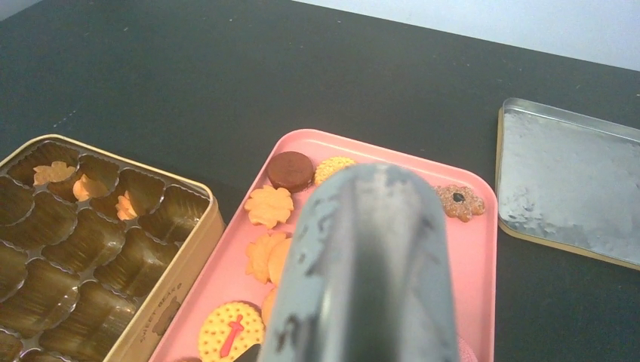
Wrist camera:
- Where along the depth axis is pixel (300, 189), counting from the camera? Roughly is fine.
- roughly 31 centimeters
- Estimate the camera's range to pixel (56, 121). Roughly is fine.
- roughly 37 centimeters
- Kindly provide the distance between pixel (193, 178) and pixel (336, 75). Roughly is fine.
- roughly 23 centimeters
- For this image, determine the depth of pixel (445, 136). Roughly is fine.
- roughly 37 centimeters
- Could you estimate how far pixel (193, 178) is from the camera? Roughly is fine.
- roughly 33 centimeters
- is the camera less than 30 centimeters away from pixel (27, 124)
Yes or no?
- no
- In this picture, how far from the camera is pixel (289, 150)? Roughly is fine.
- roughly 34 centimeters
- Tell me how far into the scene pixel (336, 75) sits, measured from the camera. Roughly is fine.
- roughly 43 centimeters
